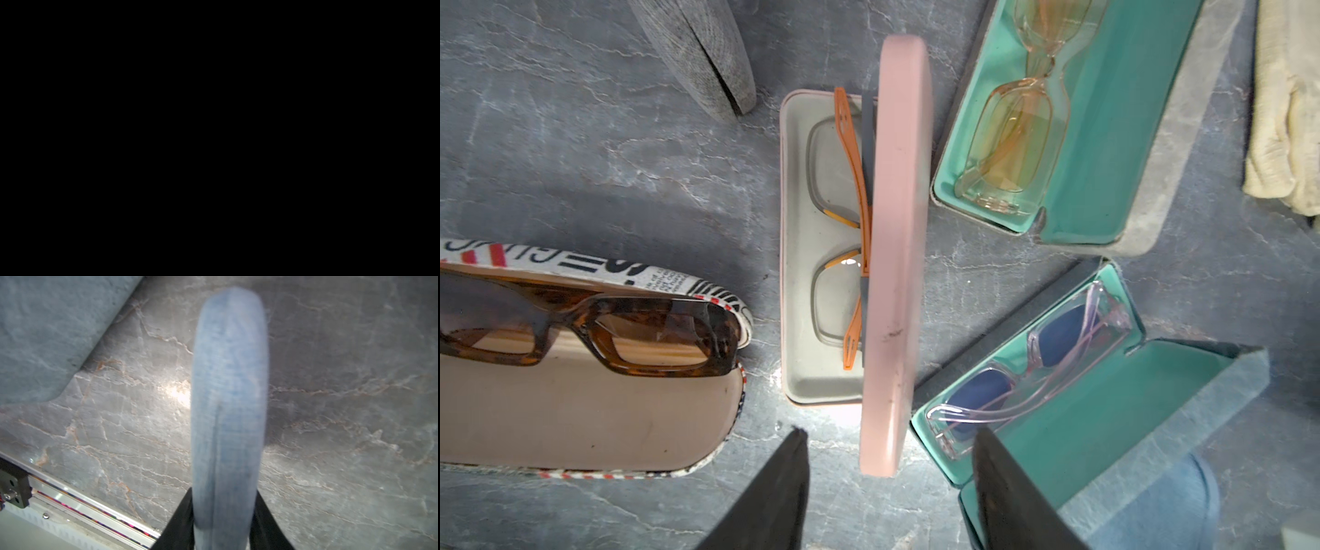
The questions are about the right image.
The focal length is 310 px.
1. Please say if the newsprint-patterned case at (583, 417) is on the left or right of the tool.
Left
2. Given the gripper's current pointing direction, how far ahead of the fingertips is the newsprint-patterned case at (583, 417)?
0.041 m
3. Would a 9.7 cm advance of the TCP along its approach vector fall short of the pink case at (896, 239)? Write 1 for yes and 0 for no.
0
